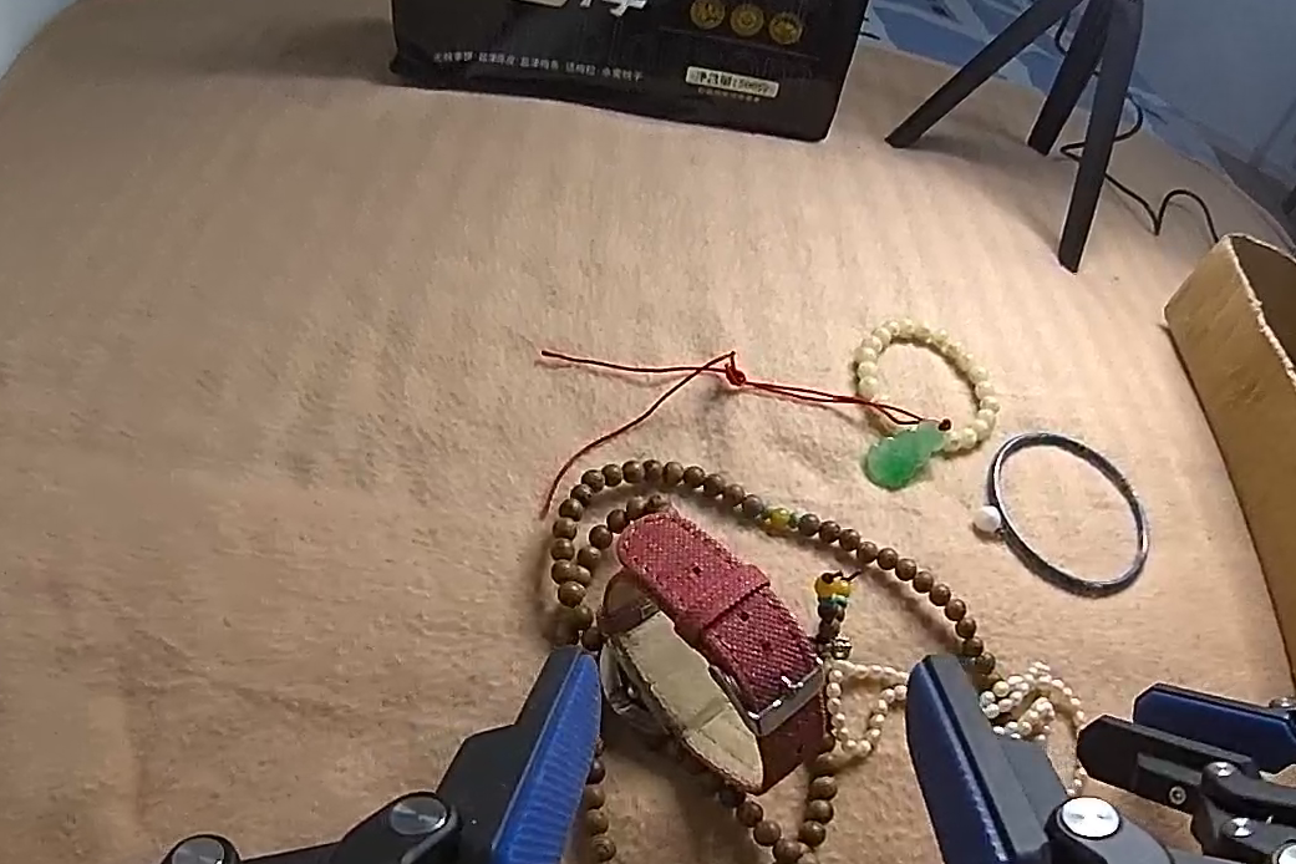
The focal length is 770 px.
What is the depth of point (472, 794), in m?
0.086
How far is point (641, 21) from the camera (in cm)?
32.9
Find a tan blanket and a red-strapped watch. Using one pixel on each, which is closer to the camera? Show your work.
Tan blanket: at (145, 489), depth: about 18.1 cm
Red-strapped watch: at (718, 601), depth: about 14.6 cm
Compare the depths: 14.6 < 18.1
Answer: red-strapped watch
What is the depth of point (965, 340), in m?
0.312
